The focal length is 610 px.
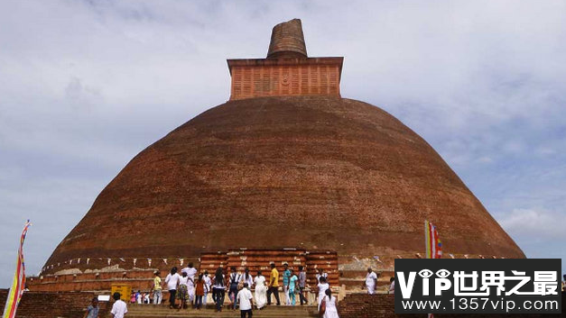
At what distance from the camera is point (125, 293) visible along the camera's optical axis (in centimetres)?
1814

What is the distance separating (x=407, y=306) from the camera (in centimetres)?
1132

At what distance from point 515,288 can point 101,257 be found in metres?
16.2

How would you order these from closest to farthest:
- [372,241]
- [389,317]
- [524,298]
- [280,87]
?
[524,298] < [389,317] < [372,241] < [280,87]

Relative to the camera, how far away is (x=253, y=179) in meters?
23.6

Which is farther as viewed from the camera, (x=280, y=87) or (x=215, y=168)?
(x=280, y=87)

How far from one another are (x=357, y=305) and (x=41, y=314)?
24.9ft

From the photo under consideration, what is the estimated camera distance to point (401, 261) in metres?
11.3

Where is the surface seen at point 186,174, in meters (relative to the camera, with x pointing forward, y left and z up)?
(24.73, 3.92, -0.62)

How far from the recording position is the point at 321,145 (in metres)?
25.1

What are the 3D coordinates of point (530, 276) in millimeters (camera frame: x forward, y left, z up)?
(11164, -4530, -2149)

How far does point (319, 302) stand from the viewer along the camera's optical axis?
13.6 meters

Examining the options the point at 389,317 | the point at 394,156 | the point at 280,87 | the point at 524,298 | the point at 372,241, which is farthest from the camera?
the point at 280,87

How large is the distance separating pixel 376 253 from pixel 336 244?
1.45 m

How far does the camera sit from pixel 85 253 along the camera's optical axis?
934 inches

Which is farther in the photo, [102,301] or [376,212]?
[376,212]

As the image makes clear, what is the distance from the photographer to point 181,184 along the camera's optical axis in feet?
79.9

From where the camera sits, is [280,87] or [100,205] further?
[280,87]

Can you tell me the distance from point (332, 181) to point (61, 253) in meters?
11.7

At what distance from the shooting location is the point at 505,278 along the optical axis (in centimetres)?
1121

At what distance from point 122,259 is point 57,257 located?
485 centimetres

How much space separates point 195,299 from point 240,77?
65.1 ft

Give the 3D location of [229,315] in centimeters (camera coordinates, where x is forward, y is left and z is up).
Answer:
(1320, 115, -340)
